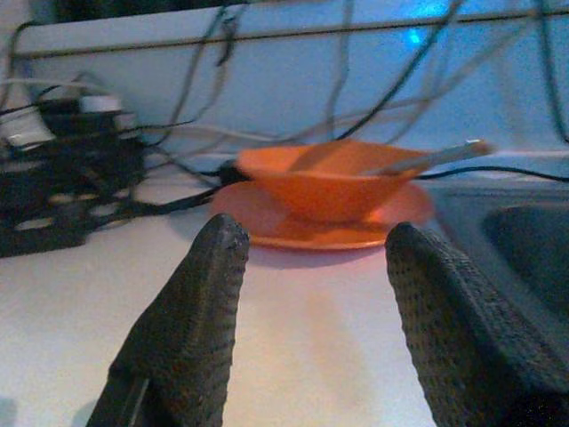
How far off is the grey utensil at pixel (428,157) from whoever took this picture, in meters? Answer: Around 0.258 meters.
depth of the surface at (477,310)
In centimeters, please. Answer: Around 6.3 centimeters.
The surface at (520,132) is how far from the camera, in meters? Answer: Around 0.460 meters.
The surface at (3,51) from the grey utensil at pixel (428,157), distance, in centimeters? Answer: Around 64.2 centimeters.
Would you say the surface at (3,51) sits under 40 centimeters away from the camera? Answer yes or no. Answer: No.
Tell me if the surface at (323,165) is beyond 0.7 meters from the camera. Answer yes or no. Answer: No.
